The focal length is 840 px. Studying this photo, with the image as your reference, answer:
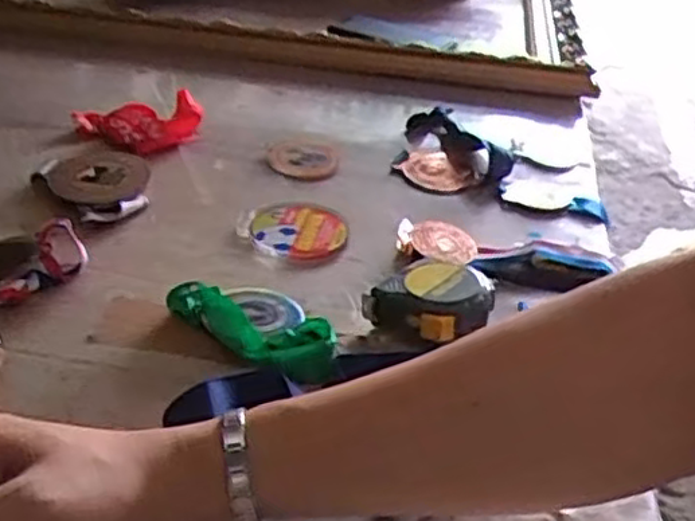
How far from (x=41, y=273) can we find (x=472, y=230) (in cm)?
30.7

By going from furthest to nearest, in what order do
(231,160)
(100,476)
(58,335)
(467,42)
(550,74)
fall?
1. (467,42)
2. (550,74)
3. (231,160)
4. (58,335)
5. (100,476)

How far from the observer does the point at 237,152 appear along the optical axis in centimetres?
72.0

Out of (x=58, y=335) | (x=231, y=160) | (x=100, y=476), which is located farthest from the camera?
(x=231, y=160)

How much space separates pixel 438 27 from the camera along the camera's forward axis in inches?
44.73

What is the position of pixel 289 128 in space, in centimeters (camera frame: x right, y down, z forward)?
(-5.4, -12.3, 77.7)

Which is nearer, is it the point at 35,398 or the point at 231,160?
the point at 35,398

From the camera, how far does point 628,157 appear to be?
264.5 cm

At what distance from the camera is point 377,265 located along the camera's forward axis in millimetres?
589

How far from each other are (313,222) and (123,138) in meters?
0.207

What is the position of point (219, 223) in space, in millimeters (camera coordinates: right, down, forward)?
(-95, -28, 624)

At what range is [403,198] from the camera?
672 millimetres

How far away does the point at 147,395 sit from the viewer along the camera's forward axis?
1.490 ft

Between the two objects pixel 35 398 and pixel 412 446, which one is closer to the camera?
pixel 412 446

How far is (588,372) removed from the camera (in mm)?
323

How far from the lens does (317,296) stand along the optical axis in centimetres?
55.0

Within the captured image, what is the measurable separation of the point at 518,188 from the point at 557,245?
9.0 centimetres

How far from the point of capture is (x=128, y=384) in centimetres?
46.0

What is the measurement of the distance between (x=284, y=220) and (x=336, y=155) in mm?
134

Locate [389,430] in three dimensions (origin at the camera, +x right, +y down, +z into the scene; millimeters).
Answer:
(17, 68, 333)

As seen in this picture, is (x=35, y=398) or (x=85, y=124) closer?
(x=35, y=398)

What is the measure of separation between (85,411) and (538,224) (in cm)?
36.9

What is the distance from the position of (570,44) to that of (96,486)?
30.90 inches
